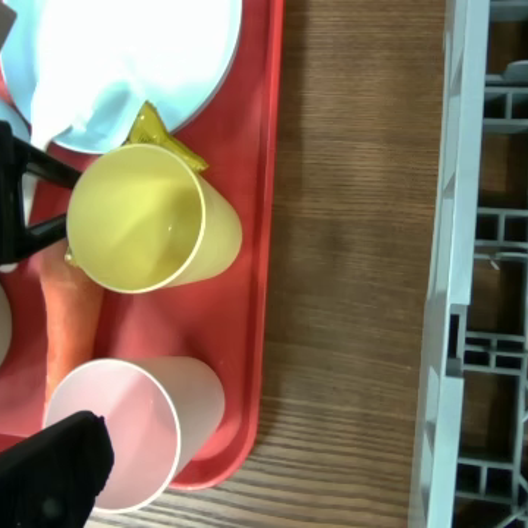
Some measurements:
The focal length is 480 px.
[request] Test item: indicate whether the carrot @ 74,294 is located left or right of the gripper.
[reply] Pretty sure it's left.
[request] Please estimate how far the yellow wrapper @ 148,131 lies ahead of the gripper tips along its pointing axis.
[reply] Looks like 23.3 cm.
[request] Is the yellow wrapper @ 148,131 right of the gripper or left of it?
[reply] That's left.
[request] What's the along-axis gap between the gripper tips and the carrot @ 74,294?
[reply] 19.1 cm in the pointing direction.
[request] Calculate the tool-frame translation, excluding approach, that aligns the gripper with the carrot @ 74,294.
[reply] Go 16.2 cm left and 7.1 cm down.
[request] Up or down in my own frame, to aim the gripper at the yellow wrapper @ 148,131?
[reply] Move the gripper up.
